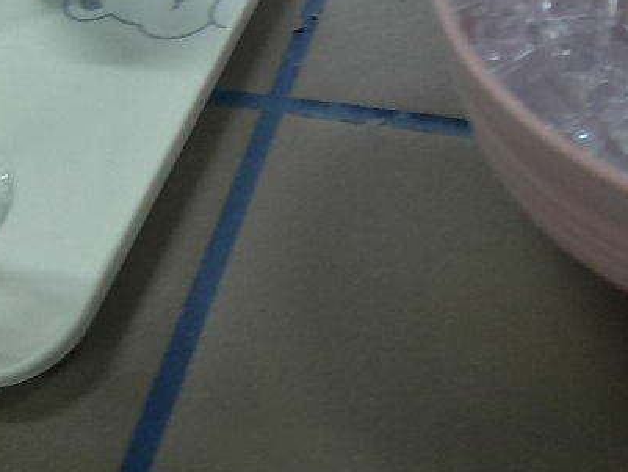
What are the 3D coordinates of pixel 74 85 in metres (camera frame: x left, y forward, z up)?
(0.109, 0.333, 0.069)

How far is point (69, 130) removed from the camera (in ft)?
1.04

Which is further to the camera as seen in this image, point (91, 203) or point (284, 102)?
point (284, 102)

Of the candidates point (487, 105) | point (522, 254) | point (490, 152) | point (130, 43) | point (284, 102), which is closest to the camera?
point (487, 105)

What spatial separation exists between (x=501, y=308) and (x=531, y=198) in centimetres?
6.2

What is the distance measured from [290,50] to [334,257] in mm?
116

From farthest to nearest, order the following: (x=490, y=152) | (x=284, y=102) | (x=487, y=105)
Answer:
1. (x=284, y=102)
2. (x=490, y=152)
3. (x=487, y=105)

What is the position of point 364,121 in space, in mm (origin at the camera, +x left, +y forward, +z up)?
(-21, 303, 48)

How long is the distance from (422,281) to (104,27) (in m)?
0.21

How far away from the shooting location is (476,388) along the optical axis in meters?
0.23

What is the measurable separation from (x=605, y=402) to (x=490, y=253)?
0.06 meters

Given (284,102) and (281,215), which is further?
(284,102)

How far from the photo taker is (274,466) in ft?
0.74

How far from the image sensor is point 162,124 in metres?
0.31

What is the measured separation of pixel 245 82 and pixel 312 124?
0.04 metres

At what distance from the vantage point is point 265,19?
0.35m

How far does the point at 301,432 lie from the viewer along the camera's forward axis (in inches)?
9.10

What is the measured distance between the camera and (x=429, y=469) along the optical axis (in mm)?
220

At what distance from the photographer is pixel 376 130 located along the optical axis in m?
0.30

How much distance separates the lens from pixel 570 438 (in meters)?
0.22

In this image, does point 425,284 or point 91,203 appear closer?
point 425,284

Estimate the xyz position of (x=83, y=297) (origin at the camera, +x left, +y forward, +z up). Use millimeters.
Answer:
(83, 266, -22)

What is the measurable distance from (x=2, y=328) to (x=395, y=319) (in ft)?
0.46
